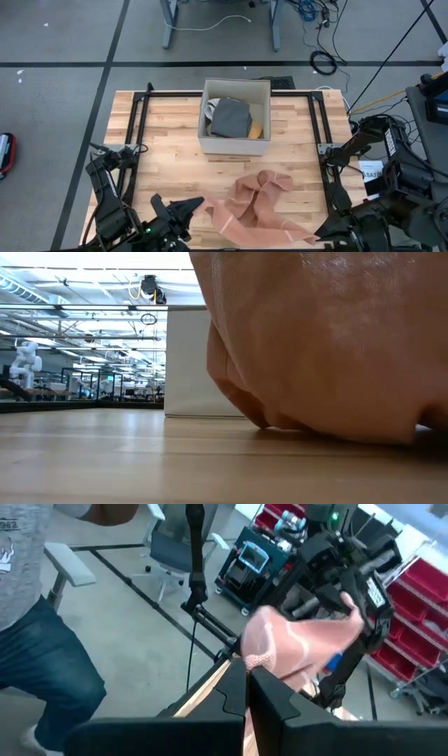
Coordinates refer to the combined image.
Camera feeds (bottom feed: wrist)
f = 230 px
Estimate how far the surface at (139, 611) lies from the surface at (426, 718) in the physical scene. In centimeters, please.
416.9
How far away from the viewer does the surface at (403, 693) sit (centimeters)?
343.4
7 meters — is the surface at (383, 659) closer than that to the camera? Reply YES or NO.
YES
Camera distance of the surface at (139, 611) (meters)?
1.990
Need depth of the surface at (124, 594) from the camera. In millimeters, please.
2043
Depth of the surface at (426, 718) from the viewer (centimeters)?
326.7
